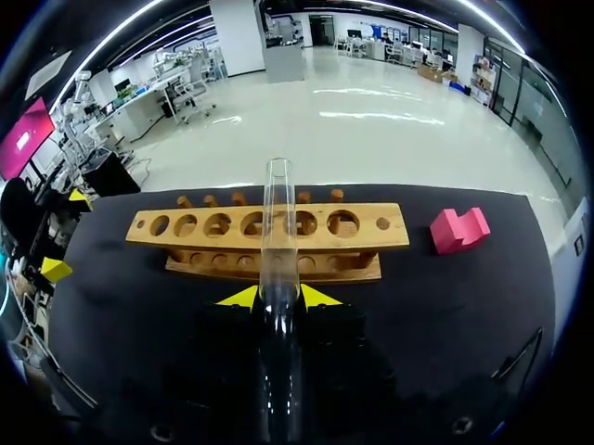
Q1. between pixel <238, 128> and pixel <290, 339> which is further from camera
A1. Pixel <238, 128> is further.

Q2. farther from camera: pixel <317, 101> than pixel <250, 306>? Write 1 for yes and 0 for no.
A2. 1

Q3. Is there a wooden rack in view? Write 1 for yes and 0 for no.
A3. 1

